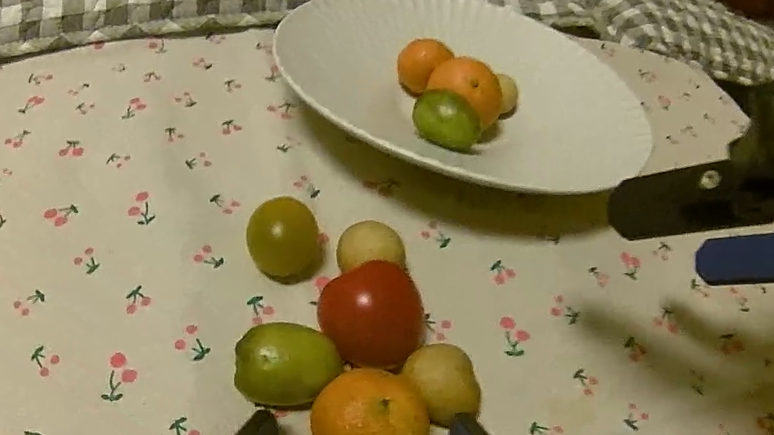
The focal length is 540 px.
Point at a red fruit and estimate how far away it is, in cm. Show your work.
Location: (371, 314)
Edge pixels: (349, 270), (397, 366)
Size in the image = sqrt((397 - 349)**2 + (366 - 270)**2) = 107 px
Real size ~ 3.6 cm
Distance = focal length * real size / size in the image = 540 * 3.6 / 107 = 18.2 cm
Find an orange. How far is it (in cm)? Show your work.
Location: (371, 419)
Edge pixels: (311, 427), (429, 427)
Size in the image = 429 - 311 = 118 px
Real size ~ 3.5 cm
Distance = focal length * real size / size in the image = 540 * 3.5 / 118 = 16.0 cm
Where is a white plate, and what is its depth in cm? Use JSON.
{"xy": [576, 134], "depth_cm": 28.2}
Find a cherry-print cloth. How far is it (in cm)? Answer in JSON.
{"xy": [24, 275], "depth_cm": 19.3}
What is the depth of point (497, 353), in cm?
20.7
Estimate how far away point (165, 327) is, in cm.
18.9
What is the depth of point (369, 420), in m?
0.148
